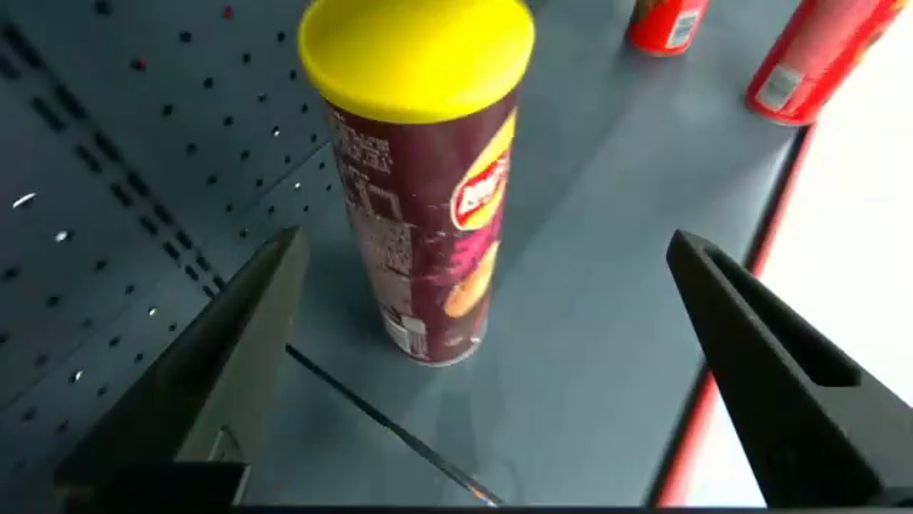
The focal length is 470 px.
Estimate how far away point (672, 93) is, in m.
0.450
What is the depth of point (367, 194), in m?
0.171
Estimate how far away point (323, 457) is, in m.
0.271
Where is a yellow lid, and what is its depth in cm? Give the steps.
Position in the image: (414, 62)
Edge pixels: (304, 62), (527, 62)
Size in the image = 527 - 304 = 223 px
Actual size ≈ 6.5 cm
Distance = focal length * actual size / size in the image = 470 * 6.5 / 223 = 13.7 cm
